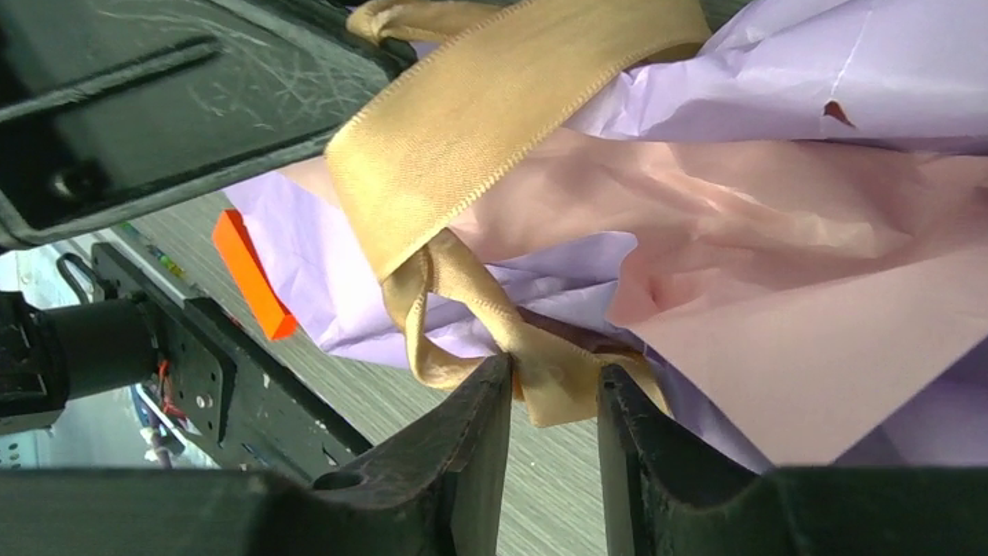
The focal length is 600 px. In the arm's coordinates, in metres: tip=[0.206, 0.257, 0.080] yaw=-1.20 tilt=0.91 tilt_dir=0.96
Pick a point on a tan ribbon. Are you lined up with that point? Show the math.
Tan ribbon: at (441, 135)
Going straight down, the gripper lands at: (551, 373)
Offset right in the image ~ 0.000 m
Offset up in the image ~ 0.055 m
Image right, in the arm's axes = (cos(yaw), sin(yaw)) = (cos(-1.20), sin(-1.20)) = (0.362, -0.932)
Image up, in the arm's axes = (-sin(yaw), cos(yaw)) = (0.932, 0.362)
Move = offset right * image right + offset up * image up = 0.000 * (0.362, -0.932) + 0.055 * (0.932, 0.362) = (0.051, 0.020) m
New position = tip + move = (0.206, 0.257) + (0.051, 0.020) = (0.257, 0.277) m
Length of the move = sqrt(0.051**2 + 0.020**2) = 0.055 m
Lined up (within 0.02 m)? 0.055 >= 0.02, so no
